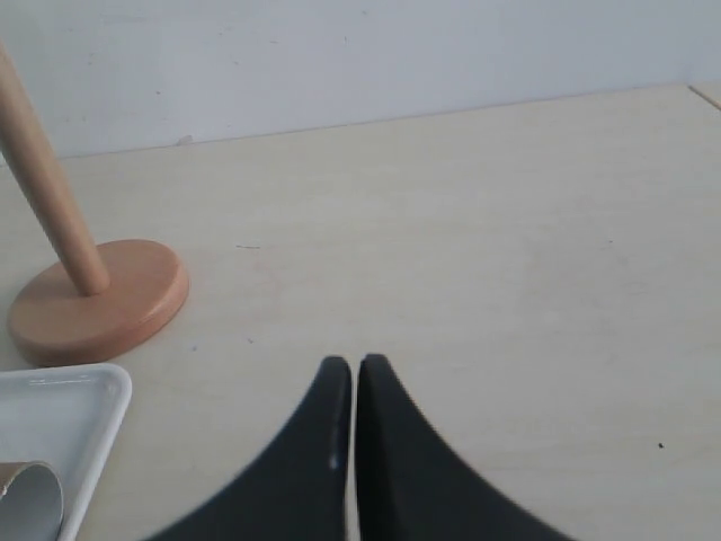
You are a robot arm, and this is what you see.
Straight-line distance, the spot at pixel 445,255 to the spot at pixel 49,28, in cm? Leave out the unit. 48.6
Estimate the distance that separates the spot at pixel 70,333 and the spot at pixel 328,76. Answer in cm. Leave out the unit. 38.2
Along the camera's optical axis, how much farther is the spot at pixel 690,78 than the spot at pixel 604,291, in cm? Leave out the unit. 25.0
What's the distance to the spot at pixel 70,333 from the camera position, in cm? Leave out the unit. 38.4
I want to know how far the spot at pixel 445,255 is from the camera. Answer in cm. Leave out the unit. 43.3
